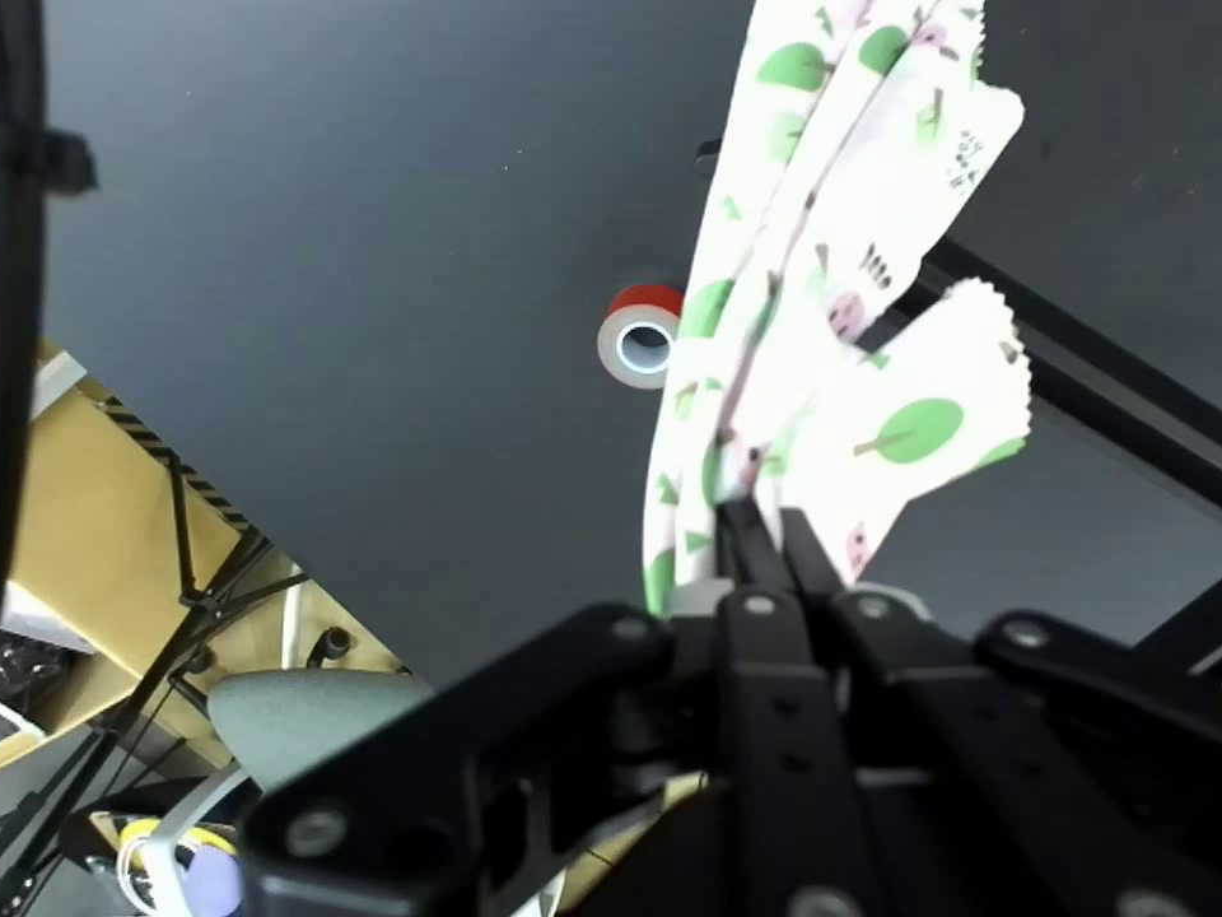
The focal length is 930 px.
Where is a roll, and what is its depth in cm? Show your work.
Location: (646, 310)
Edge pixels: (624, 384), (649, 285)
Size in pixels = √((649 − 624)² + (384 − 285)²) = 102 px
Physical size ≈ 5.5 cm
Depth = focal length × physical size ÷ size in pixels = 930 × 5.5 ÷ 102 = 50.1 cm
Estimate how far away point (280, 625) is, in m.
1.89
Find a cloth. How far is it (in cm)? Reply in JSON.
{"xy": [826, 428], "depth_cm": 17.0}
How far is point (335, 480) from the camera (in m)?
0.64
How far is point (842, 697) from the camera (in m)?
0.12
